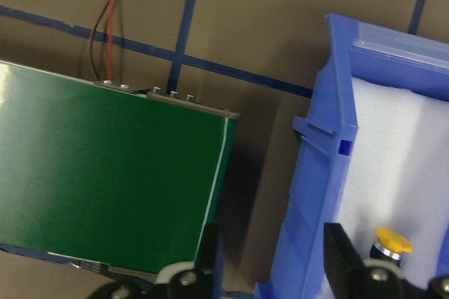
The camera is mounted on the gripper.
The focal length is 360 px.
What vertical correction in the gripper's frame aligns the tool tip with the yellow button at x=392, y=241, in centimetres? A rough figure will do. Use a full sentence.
In the gripper frame, the vertical correction needed to align with the yellow button at x=392, y=241 is 9 cm down.
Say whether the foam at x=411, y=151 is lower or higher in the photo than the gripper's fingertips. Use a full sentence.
The foam at x=411, y=151 is higher in the photo.
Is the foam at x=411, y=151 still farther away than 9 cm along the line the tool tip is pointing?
Yes
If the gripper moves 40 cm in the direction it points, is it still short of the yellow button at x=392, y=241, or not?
No
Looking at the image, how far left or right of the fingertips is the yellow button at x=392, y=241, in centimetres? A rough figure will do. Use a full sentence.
With respect to the gripper tips, the lateral displacement of the yellow button at x=392, y=241 is 13 cm right.
